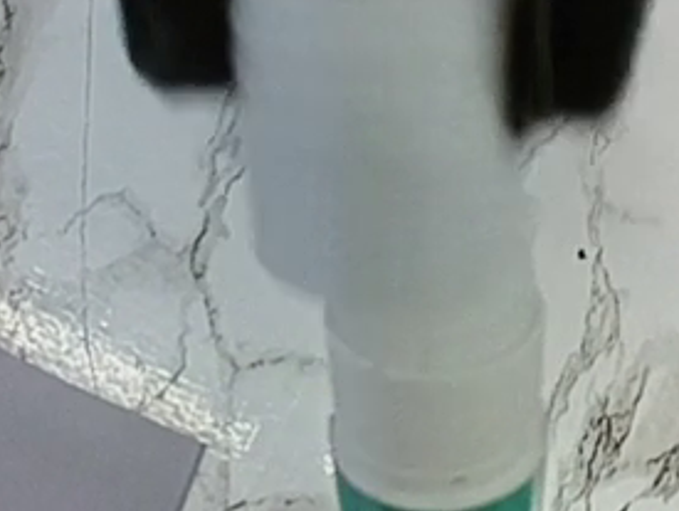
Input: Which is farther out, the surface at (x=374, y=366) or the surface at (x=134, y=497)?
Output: The surface at (x=134, y=497).
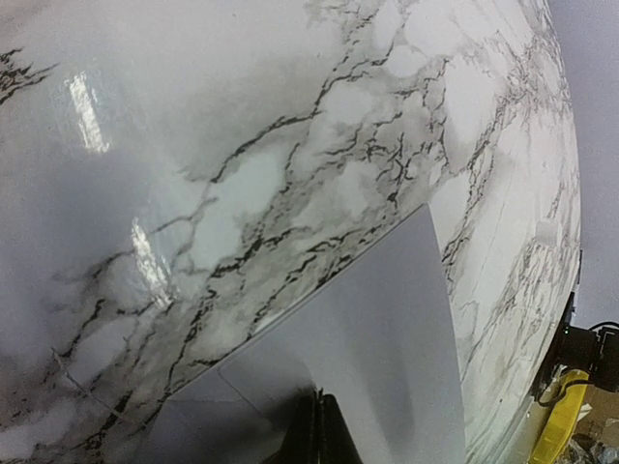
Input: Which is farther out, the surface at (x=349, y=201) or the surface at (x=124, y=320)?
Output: The surface at (x=349, y=201).
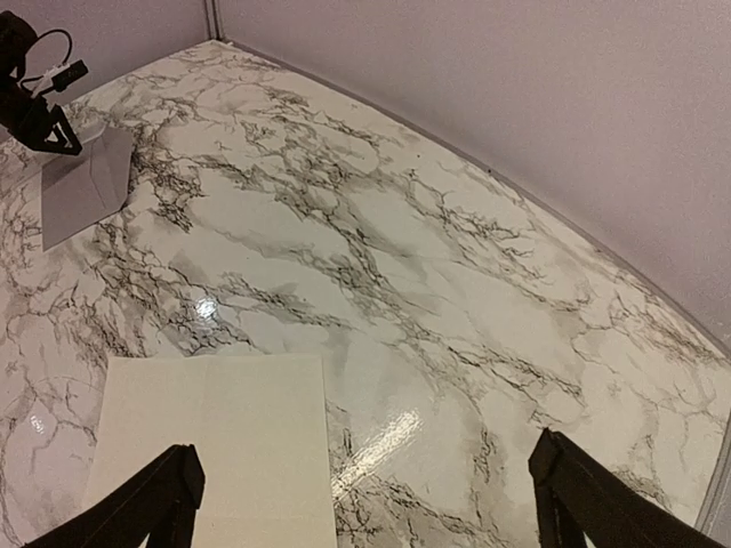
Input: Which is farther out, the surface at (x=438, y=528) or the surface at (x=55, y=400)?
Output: The surface at (x=55, y=400).
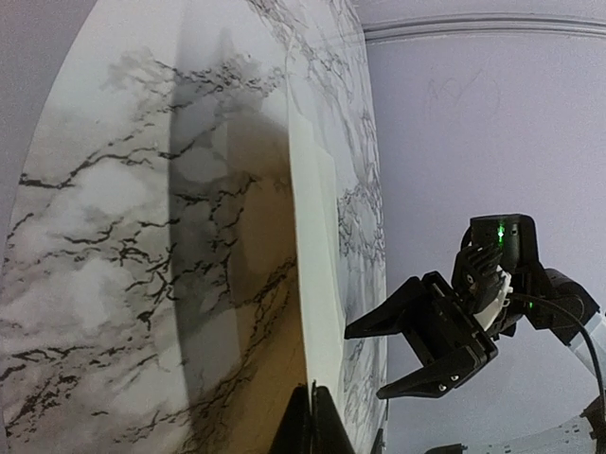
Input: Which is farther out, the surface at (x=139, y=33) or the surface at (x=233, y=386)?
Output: The surface at (x=233, y=386).
